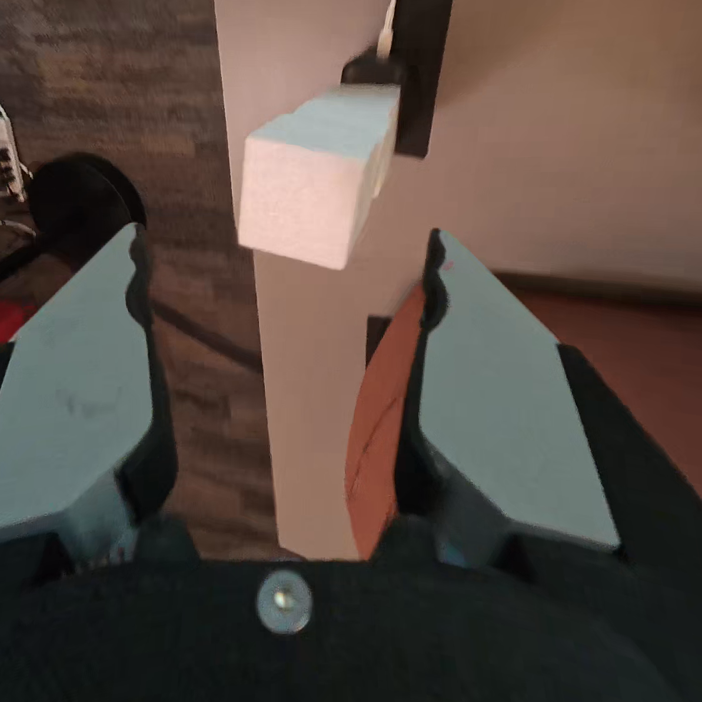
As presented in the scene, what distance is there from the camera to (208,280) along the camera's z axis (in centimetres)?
150.7

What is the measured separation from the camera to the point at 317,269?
1.798 feet

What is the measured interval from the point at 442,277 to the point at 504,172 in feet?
1.161

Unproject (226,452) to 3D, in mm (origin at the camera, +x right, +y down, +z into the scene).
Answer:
(-545, 404, 2064)

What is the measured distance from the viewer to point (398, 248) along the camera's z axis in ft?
1.558

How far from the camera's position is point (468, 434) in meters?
0.078

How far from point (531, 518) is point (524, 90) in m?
0.394

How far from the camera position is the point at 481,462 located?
75mm

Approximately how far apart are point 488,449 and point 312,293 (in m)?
0.508

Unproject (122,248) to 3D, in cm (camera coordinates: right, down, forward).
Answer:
(-5.6, -2.6, 10.7)

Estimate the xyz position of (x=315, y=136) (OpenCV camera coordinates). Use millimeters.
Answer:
(-15, -91, 187)

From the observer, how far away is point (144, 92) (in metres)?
1.132

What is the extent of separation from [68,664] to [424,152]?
42.7cm

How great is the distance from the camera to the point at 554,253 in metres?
0.454

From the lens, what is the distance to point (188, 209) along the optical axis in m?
1.346

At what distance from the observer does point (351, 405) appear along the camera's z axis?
26.84 inches
